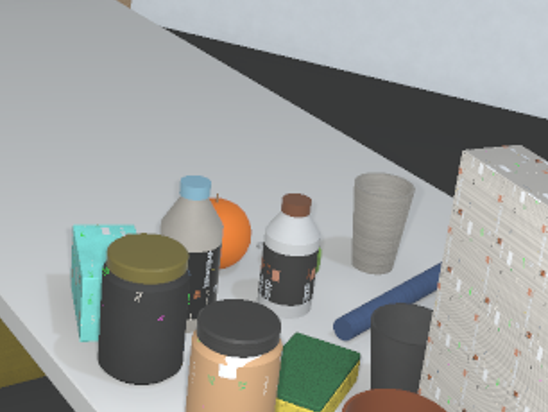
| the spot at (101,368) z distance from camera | 105.3 cm |
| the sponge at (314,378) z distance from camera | 101.9 cm |
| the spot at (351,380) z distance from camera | 105.7 cm |
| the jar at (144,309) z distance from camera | 99.5 cm |
